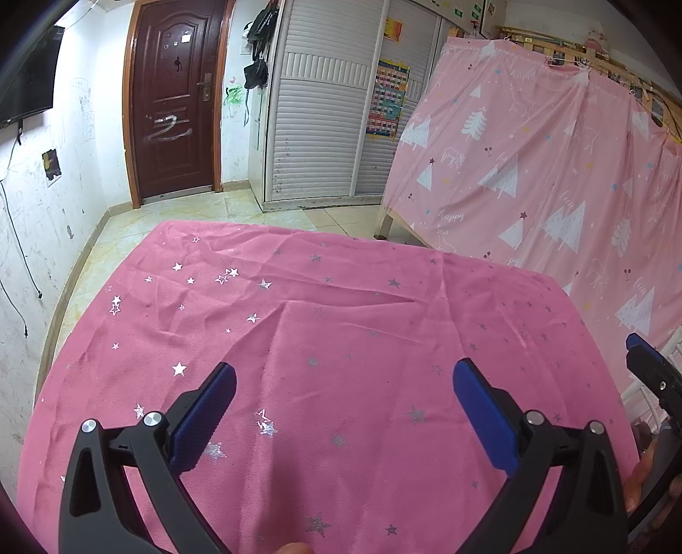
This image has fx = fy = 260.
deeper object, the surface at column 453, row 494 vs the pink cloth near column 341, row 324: the pink cloth near column 341, row 324
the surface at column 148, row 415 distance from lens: 62 mm
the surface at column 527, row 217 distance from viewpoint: 909 mm
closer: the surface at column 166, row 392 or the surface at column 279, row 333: the surface at column 166, row 392
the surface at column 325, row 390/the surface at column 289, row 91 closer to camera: the surface at column 325, row 390
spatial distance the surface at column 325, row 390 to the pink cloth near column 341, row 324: 57 mm
